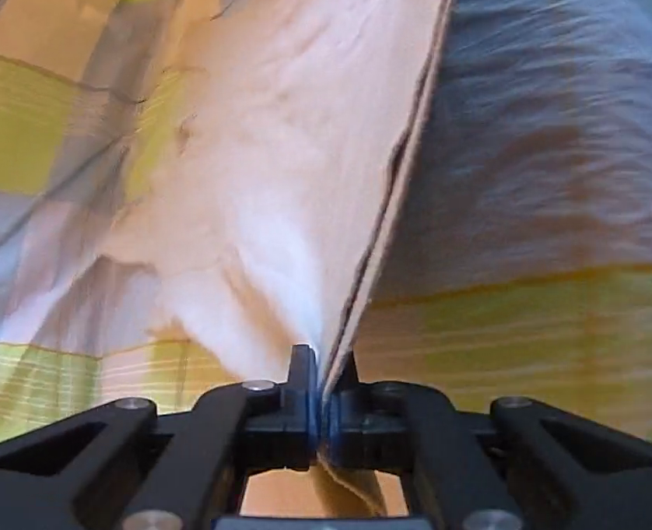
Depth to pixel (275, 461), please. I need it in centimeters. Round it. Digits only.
10
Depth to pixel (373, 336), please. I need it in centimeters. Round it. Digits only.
24
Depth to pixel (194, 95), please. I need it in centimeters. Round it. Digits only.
51
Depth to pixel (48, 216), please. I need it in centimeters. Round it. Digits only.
56
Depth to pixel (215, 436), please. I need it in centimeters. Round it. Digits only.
8
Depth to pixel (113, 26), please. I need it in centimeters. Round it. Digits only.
69
